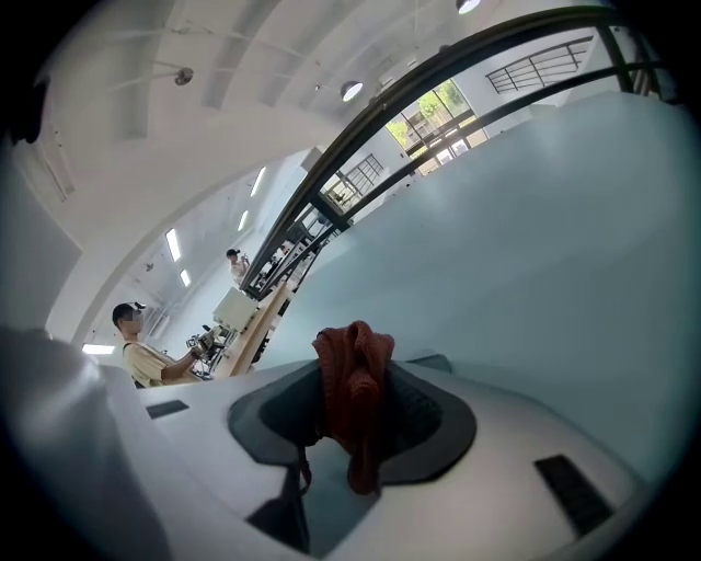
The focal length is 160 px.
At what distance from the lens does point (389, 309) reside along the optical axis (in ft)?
0.634

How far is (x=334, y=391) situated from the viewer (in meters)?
0.082

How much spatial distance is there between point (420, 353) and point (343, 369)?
78 millimetres

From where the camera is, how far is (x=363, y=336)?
9.5 centimetres

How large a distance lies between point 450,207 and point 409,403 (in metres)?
0.271

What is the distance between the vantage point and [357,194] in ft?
14.850

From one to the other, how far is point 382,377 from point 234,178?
10.139 ft

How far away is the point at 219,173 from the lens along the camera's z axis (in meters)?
1.720

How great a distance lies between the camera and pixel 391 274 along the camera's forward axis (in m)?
0.235

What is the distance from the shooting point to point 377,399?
77 mm

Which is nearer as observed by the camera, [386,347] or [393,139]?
[386,347]

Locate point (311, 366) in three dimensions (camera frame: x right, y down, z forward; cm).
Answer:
(-2.3, 5.0, 8.5)

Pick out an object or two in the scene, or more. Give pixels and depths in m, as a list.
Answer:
- crumpled red knitted cloth (353, 399): 0.077 m

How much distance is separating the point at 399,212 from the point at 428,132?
7.004 metres

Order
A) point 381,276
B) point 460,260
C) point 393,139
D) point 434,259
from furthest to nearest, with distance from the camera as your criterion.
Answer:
point 393,139 → point 381,276 → point 434,259 → point 460,260

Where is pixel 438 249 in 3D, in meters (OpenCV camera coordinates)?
(0.110, -0.036, 0.195)

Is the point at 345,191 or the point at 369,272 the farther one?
the point at 345,191

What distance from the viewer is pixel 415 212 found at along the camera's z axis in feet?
1.007
